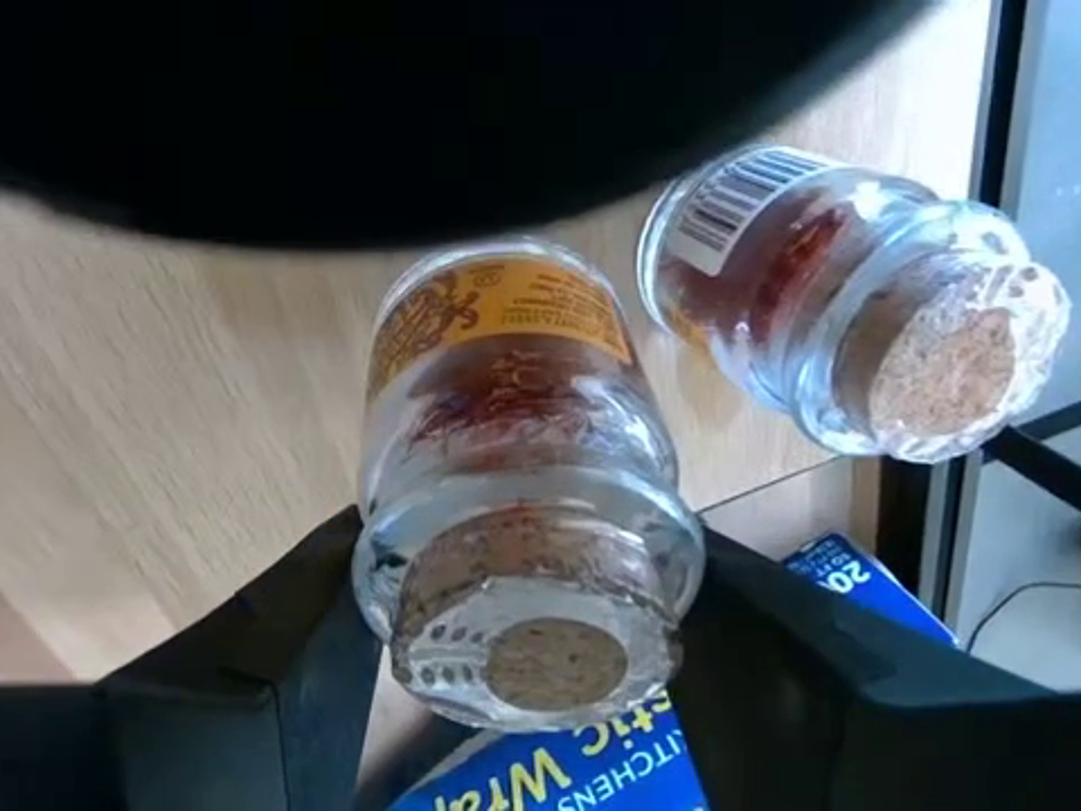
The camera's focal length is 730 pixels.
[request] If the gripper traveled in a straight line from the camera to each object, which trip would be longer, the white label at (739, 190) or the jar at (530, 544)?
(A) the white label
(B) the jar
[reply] (A)
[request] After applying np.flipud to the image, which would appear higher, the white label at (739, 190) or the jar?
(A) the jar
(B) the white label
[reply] (A)
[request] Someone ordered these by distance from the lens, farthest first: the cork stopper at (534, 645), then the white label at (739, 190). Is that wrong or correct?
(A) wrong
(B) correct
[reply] (A)
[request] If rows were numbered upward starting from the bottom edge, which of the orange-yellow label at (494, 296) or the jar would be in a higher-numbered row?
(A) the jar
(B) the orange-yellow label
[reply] (B)
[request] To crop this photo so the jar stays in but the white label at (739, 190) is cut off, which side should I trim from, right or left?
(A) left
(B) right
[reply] (B)
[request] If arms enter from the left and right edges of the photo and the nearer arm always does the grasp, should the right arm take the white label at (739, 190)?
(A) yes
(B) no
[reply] (A)
